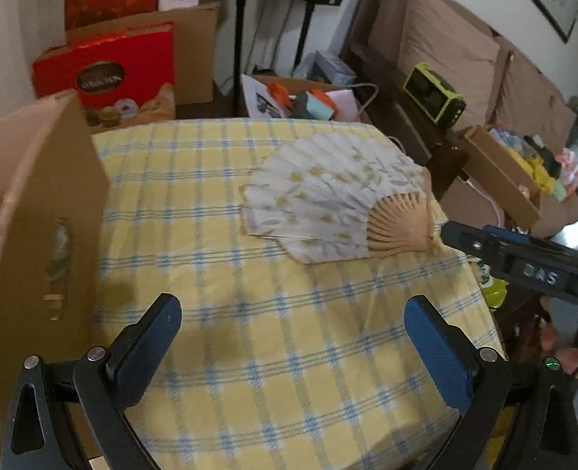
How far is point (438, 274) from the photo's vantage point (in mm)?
202

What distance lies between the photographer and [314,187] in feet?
0.735

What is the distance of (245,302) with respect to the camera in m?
0.166

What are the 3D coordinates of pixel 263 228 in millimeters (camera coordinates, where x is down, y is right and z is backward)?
(-5, -19, -198)

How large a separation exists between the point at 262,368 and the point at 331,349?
0.045 m

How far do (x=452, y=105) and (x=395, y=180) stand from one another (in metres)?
0.408

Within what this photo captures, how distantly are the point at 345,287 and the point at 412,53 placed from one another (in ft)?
3.137

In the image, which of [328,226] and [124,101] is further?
[124,101]

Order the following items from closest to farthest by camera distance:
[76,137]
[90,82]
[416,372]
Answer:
[76,137] < [416,372] < [90,82]

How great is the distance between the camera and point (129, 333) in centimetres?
7.2

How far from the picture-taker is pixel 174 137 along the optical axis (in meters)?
0.233

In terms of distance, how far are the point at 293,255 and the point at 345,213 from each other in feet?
0.189

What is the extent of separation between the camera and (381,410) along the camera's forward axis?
0.138 metres

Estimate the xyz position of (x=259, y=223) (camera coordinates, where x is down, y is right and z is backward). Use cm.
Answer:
(-0.9, -2.2, -20.0)

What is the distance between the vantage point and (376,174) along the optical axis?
245 millimetres

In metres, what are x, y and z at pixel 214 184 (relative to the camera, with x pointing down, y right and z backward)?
(-0.042, -0.062, -0.213)

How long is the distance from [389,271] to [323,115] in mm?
532

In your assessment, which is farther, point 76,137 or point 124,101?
point 124,101

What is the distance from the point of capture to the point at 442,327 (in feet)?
0.252

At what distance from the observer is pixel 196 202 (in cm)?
20.0

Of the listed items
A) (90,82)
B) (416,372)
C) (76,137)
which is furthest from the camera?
(90,82)

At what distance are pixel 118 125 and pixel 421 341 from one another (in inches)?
25.62

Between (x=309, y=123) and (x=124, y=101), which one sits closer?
(x=309, y=123)
